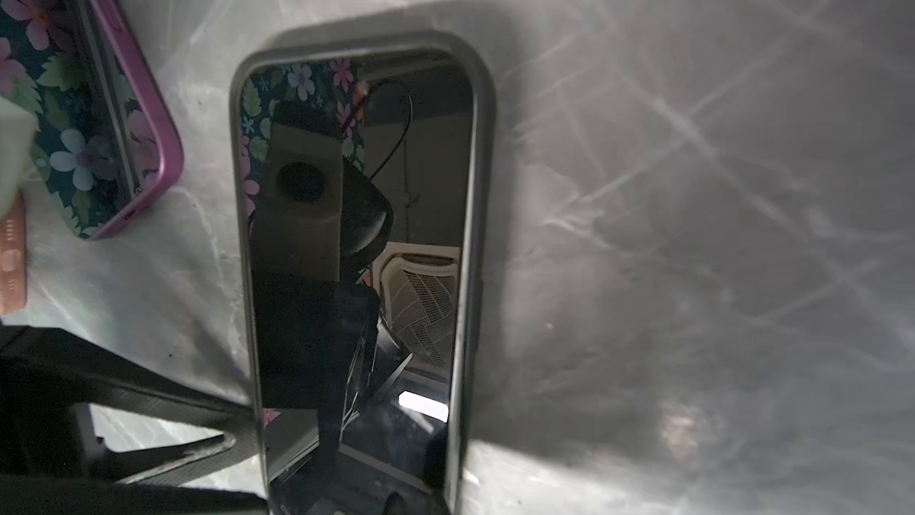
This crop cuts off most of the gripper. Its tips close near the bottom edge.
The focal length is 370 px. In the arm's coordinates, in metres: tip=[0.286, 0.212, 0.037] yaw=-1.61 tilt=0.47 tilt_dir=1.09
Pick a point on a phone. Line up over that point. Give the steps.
Phone: at (364, 122)
Going straight down, the gripper lands at: (433, 461)
Error right in the image ≈ -0.021 m
Error up in the image ≈ 0.090 m
Image right, in the arm's axes = (cos(yaw), sin(yaw)) = (cos(-1.61), sin(-1.61)) = (-0.039, -0.999)
Image up, in the arm's axes = (-sin(yaw), cos(yaw)) = (0.999, -0.039)
Move = error right × image right + error up × image up = -0.021 × (-0.039, -0.999) + 0.090 × (0.999, -0.039) = (0.091, 0.017) m
Goal = tip + move = (0.286, 0.212) + (0.091, 0.017) = (0.377, 0.229) m
Distance to move = √(0.091² + 0.017²) = 0.093 m
Lined up already (within 0.02 m)? 0.093 ≥ 0.02, so no
